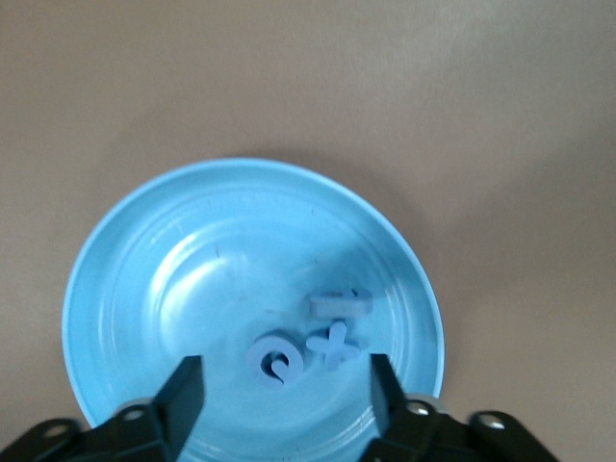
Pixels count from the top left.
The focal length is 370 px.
Q1. For the fingers to point straight at the blue plate at pixel x=145, y=279, how much horizontal and vertical travel is needed, in mm?
A1. Left: 80 millimeters, then up: 28 millimeters

Q2. How far past the fingertips, in the pointing direction, is the blue plate at pixel x=145, y=279, in mm?
A2. Approximately 47 millimeters

